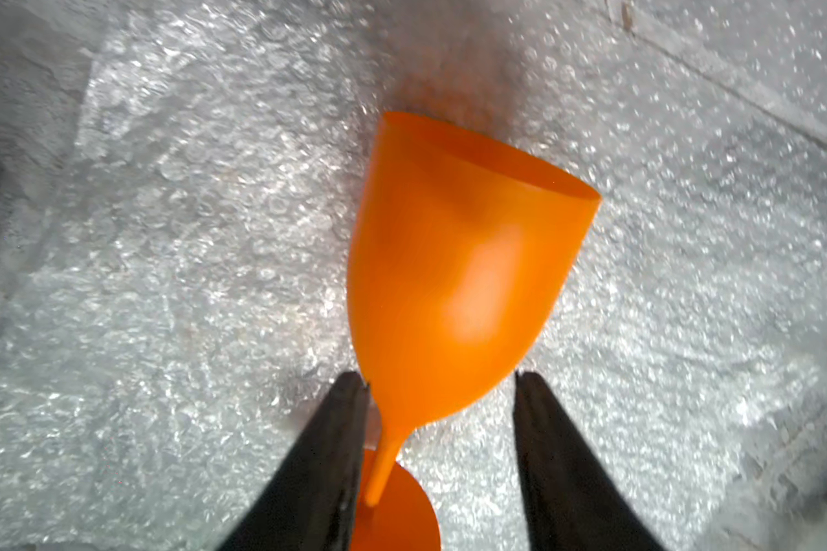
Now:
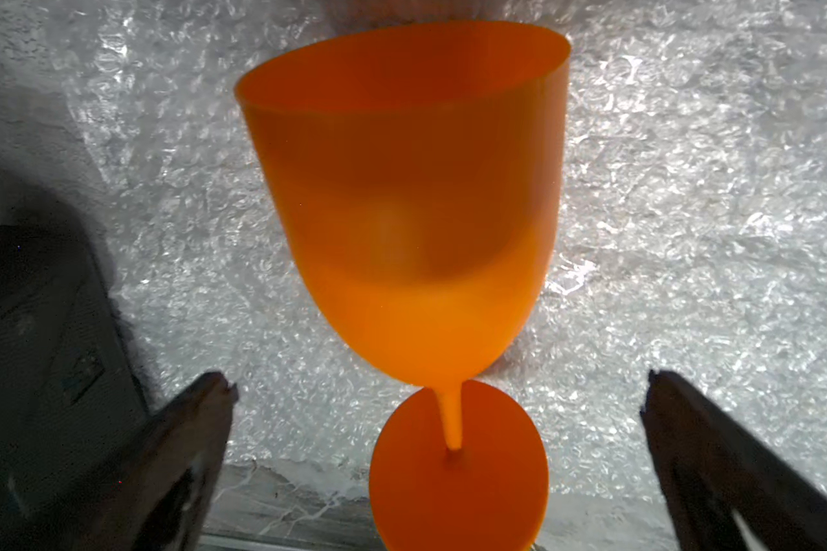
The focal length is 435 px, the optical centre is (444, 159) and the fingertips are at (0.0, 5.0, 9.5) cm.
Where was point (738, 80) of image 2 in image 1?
[628, 240]
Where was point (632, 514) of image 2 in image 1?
out of view
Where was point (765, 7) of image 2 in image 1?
[651, 201]
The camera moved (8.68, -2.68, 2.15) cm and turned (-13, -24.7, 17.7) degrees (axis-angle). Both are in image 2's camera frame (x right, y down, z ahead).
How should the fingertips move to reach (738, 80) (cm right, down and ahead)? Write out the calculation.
In image 1: (628, 240)
Lens distortion: small
Corrected for the turn = (628, 240) rotated by (13, 24.7, -17.7) degrees = (925, 33)
Shift in x = 925 - 738 = 187 px
Pixels from centre = 925 - 444 = 481 px
Depth = (focal length * move right - pixels from centre * move ahead) / shift = (435 * 8.68 - 481 * 2.15) / 187 = (3775.8 - 1034.15) / 187 = 2741.65 / 187 = 14.7 cm
Right of the camera: about 10.0 cm
Down from the camera: about -2.5 cm
From the fingertips = (right, down, depth) - fingertips = (10.0, -2.5, 14.7) - (0.0, 5.0, 9.5) = (10.0, -7.5, 5.2) cm
Would closing now pinch that exact spot? no
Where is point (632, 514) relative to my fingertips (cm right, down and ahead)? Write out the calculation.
In image 1: out of view, so can't triangulate
Estimated depth: about 25.5 cm
Right of the camera: about 11.1 cm
Down from the camera: about 19.6 cm
From the fingertips = (right, down, depth) - fingertips = (11.1, 19.6, 25.5) - (0.0, 5.0, 9.5) = (11.1, 14.6, 16.0) cm
Would closing now pinch that exact spot? no
